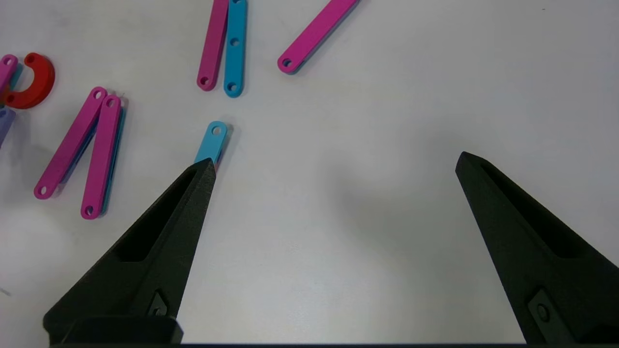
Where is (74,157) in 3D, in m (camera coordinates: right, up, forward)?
(-0.246, 0.021, 0.324)

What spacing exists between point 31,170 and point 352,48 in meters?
0.364

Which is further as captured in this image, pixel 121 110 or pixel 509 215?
pixel 121 110

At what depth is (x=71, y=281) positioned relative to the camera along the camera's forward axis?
30.3 centimetres

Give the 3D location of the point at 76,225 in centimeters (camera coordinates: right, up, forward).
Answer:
(-23.7, -4.8, 31.5)

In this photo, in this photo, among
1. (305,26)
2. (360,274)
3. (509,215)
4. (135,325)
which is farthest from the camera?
(305,26)

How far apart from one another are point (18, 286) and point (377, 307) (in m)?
0.349

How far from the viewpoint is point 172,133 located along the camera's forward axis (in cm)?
32.0

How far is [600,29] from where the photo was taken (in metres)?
0.281

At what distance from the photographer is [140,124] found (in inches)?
12.91

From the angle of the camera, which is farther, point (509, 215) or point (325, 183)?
point (325, 183)

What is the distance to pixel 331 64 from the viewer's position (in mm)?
311

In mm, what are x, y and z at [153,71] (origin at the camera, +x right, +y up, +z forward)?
(-172, 115, 339)

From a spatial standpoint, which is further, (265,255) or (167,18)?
(167,18)

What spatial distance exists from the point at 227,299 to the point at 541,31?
0.376 metres

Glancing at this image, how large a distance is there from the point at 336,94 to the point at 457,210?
0.152m

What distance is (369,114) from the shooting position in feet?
0.966

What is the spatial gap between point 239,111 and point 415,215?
194mm

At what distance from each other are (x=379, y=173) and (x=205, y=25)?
247 millimetres

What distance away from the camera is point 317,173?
29.0 cm

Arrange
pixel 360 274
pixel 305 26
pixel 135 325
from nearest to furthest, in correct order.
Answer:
1. pixel 135 325
2. pixel 360 274
3. pixel 305 26

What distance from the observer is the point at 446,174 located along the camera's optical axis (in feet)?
0.896

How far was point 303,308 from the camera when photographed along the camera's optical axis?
0.874 feet
